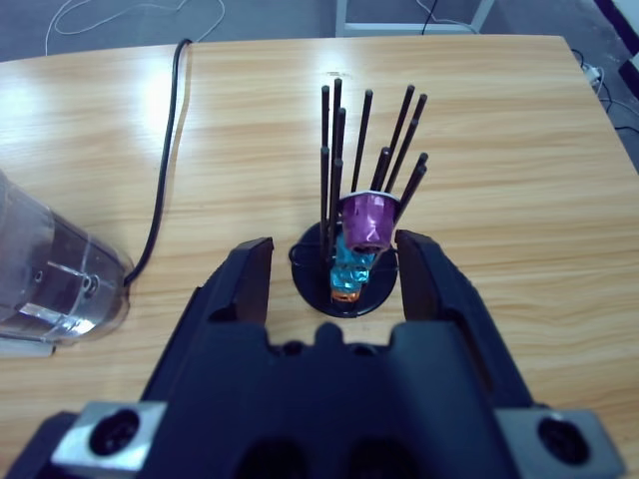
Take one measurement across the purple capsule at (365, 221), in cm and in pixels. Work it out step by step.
Real size ≈ 2.8 cm
Endpoints: (341, 221), (395, 221)
Size in pixels = 395 − 341 = 54 px
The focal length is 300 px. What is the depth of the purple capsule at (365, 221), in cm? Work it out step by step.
Distance from the camera = focal length × real size ÷ size in pixels = 300 × 2.8 ÷ 54 = 15.6 cm
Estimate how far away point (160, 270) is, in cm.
30.7
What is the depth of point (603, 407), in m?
0.272
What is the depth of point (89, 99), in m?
0.386
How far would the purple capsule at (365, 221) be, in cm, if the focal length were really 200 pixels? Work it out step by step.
Distance from the camera = focal length × real size ÷ size in pixels = 200 × 2.8 ÷ 54 = 10.4 cm
